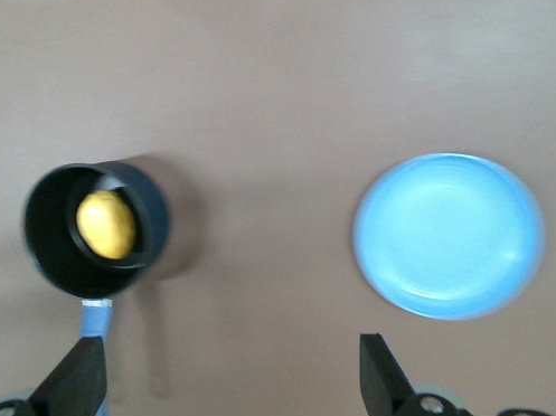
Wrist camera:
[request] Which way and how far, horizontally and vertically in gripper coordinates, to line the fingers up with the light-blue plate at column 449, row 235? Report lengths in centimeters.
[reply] Right: 23.8cm; down: 4.2cm.
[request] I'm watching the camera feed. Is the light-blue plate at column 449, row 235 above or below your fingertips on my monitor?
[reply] Above.
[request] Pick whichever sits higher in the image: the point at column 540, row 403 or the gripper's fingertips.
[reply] The gripper's fingertips.
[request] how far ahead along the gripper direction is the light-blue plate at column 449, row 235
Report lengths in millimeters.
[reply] 345mm.
